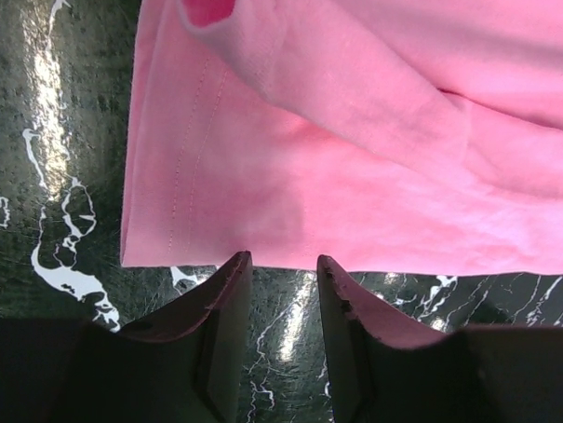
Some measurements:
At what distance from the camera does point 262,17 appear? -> Somewhere near 110 mm.
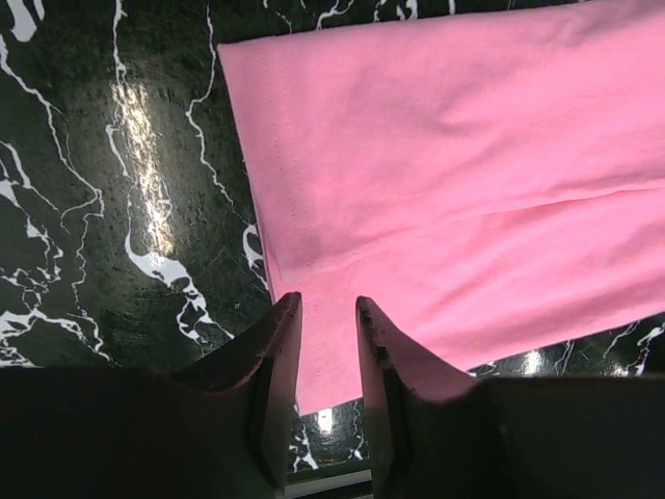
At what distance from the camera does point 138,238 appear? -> Somewhere near 191 mm.
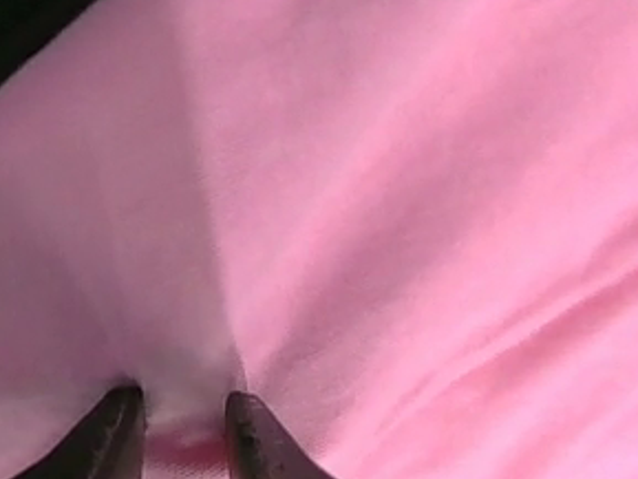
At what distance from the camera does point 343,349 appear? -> Somewhere near 147 mm.
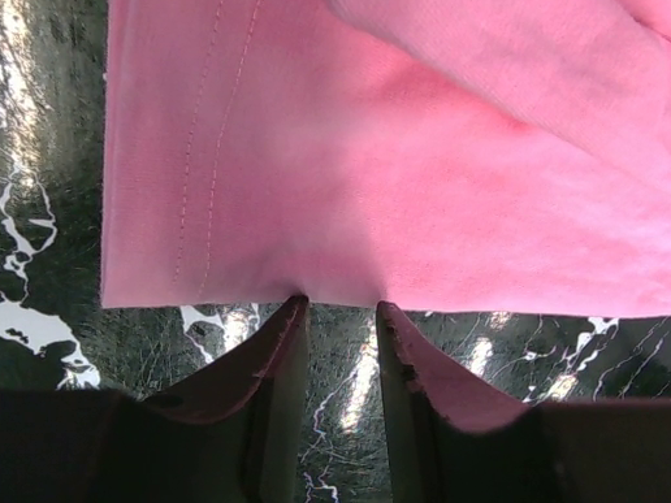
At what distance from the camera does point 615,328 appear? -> Somewhere near 226 mm.
